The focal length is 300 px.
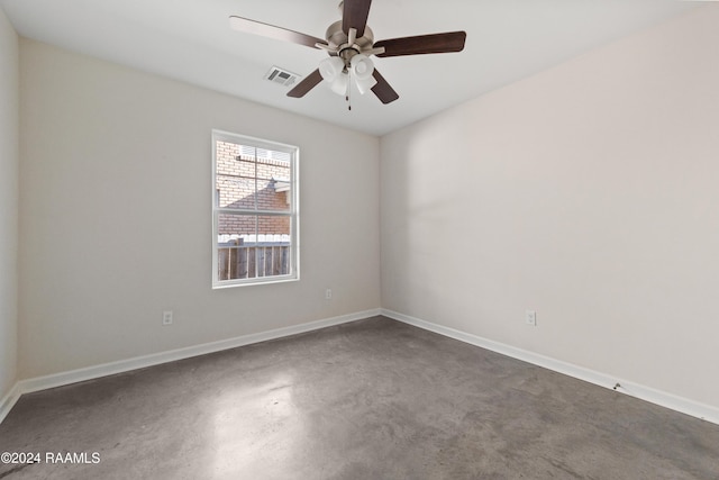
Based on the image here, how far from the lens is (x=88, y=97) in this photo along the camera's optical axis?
243 cm

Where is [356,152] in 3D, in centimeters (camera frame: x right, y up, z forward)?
(-4, 123, 418)

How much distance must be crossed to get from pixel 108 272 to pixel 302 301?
1.89 m

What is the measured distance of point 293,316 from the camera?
3.58 m

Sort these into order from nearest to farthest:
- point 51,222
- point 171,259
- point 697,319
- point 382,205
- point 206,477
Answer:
point 206,477 < point 697,319 < point 51,222 < point 171,259 < point 382,205

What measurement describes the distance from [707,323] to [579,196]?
1.13 meters

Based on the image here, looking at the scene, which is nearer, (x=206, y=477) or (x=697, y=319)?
(x=206, y=477)

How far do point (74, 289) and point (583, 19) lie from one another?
4266mm

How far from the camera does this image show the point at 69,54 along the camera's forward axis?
93.1 inches

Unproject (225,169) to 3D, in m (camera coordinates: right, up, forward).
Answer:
(-1.44, 0.76, 3.18)

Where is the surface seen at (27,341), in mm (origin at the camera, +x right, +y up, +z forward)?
(-2475, -754, 2217)

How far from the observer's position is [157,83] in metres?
2.73

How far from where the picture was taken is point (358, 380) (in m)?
2.42

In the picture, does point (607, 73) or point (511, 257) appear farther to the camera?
point (511, 257)

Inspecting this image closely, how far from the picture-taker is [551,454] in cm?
158

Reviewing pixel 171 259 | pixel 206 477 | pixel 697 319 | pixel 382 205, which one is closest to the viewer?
pixel 206 477

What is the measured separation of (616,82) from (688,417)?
2365 mm

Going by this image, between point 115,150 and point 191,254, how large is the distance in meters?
1.07

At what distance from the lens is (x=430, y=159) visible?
3.68m

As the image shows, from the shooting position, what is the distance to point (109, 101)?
2512mm

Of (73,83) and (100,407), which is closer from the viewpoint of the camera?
(100,407)

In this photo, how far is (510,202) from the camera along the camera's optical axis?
2.92m

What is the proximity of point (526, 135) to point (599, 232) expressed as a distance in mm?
1074
